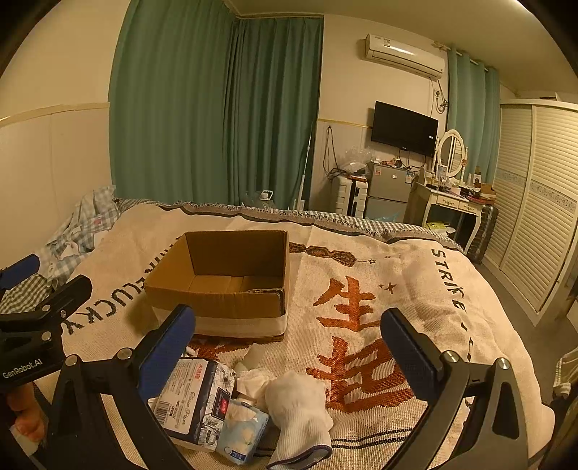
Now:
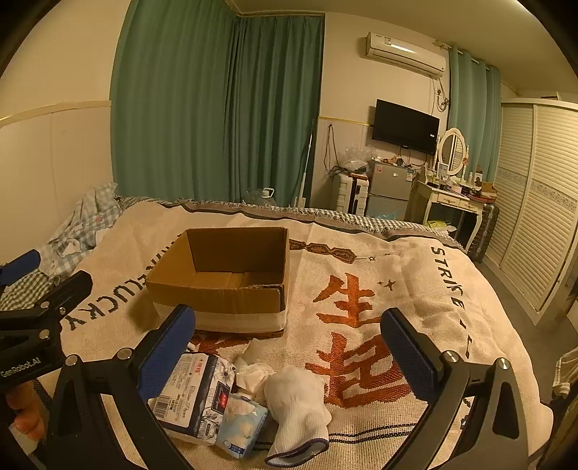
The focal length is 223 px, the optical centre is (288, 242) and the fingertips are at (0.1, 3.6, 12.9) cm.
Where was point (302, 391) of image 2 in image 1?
[303, 396]
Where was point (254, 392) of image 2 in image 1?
[254, 398]
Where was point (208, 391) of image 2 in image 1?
[208, 397]
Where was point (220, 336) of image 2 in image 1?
[219, 341]
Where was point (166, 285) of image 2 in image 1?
[165, 290]
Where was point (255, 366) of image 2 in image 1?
[256, 372]
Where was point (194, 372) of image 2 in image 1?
[194, 378]
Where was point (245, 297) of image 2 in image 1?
[245, 301]
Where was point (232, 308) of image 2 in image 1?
[232, 313]
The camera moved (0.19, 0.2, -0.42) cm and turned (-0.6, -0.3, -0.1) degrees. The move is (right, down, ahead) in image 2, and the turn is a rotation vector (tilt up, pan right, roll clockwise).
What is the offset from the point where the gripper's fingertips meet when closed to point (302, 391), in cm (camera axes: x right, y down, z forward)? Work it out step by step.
Same point in image 1: (303, 396)
Lens distortion: too large to triangulate
Estimated depth ≈ 20.1 cm
Right of the camera ≈ 1.5 cm
Down from the camera ≈ 16.0 cm
From the fingertips = (right, down, depth) - fingertips = (1.5, 16.0, 20.1) - (0.1, 3.6, 12.9) = (1.4, 12.4, 7.2) cm
Would the fingertips close on that exact spot? no
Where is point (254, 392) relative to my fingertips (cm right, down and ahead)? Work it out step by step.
Same point in image 1: (254, 398)
Lens distortion: too large to triangulate
Estimated depth ≈ 22.5 cm
Right of the camera ≈ -4.2 cm
Down from the camera ≈ 18.3 cm
From the fingertips = (right, down, depth) - fingertips = (-4.2, 18.3, 22.5) - (0.1, 3.6, 12.9) = (-4.3, 14.7, 9.6) cm
Would the fingertips close on that exact spot? no
